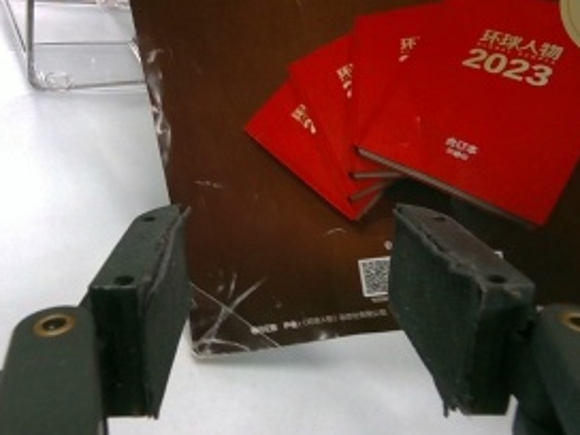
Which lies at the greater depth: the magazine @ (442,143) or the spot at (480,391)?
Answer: The magazine @ (442,143).
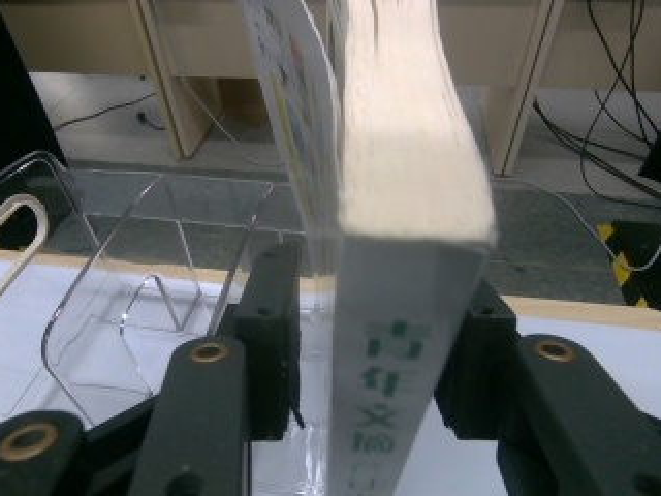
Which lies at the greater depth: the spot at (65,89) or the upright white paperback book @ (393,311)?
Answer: The spot at (65,89).
